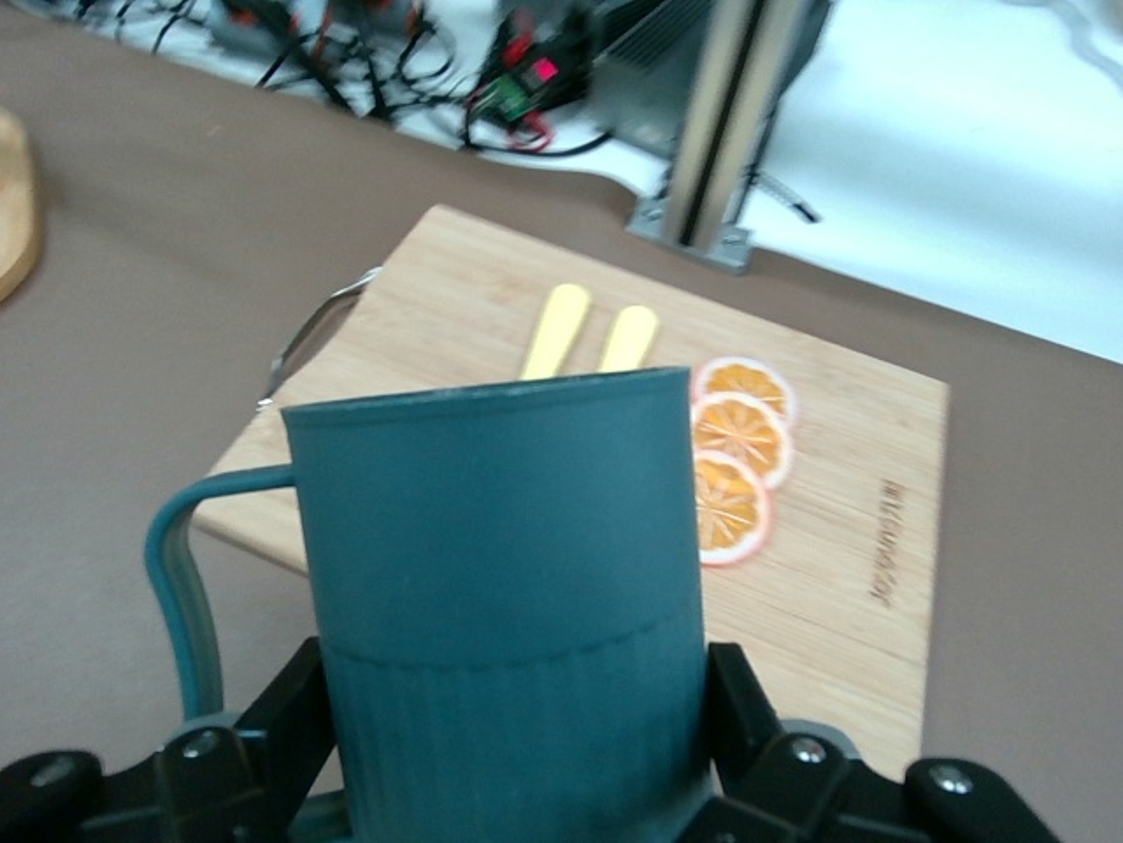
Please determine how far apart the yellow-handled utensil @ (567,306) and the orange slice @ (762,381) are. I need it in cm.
roughly 11.6 centimeters
